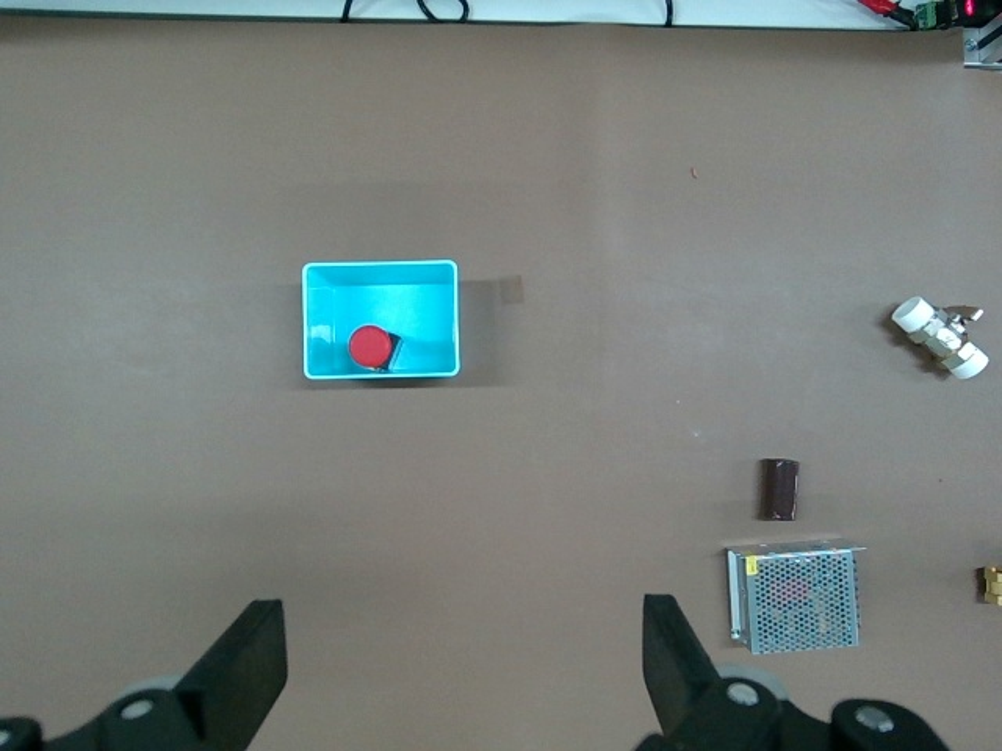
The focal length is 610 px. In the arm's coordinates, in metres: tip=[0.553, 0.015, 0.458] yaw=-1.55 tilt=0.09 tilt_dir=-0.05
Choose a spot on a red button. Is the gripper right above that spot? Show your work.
Red button: at (370, 344)
Going straight down, the gripper lands at: (494, 443)
Offset right in the image ≈ -0.110 m
Offset up in the image ≈ 0.099 m
Image right, in the arm's axes = (cos(yaw), sin(yaw)) = (cos(-1.55), sin(-1.55)) = (0.021, -1.000)
Image up, in the arm's axes = (-sin(yaw), cos(yaw)) = (1.000, 0.021)
Move = offset right × image right + offset up × image up = -0.110 × (0.021, -1.000) + 0.099 × (1.000, 0.021) = (0.097, 0.112) m
Goal = tip + move = (0.553, 0.015) + (0.097, 0.112) = (0.650, 0.127) m
Distance to move = √(0.097² + 0.112²) = 0.148 m
Lined up (within 0.02 m)? 0.148 ≥ 0.02, so no
